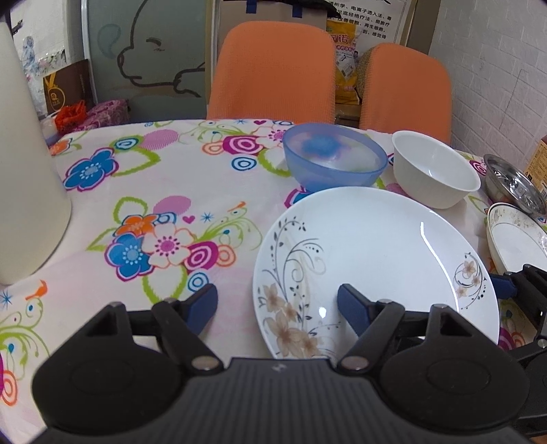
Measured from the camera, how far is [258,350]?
0.140 metres

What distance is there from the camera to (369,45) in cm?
97.1

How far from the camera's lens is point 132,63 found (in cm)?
97.0

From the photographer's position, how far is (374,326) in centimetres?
8.1

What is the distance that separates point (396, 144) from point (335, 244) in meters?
0.150

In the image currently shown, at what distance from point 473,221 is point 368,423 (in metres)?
0.303

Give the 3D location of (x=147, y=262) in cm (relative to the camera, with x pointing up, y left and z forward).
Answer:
(-2.7, 10.2, 17.2)

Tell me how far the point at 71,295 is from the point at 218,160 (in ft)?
0.666

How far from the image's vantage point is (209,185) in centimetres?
23.9

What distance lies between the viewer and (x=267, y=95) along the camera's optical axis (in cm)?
69.1

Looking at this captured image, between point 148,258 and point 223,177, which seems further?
point 223,177

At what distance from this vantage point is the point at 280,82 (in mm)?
666

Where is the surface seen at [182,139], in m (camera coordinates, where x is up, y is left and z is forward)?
(0.114, 0.130, 0.298)

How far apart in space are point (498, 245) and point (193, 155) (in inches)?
14.97

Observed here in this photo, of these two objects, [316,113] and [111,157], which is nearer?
[111,157]

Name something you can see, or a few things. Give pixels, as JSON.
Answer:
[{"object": "steel bowl", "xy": [513, 181]}, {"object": "blue bowl", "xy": [333, 162]}, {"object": "tall white thermos jug", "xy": [27, 164]}, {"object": "cardboard box", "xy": [538, 161]}, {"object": "white bowl", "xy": [434, 178]}, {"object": "gold-rimmed plate", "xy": [516, 236]}]

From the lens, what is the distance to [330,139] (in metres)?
0.267

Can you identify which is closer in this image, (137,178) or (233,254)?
(233,254)
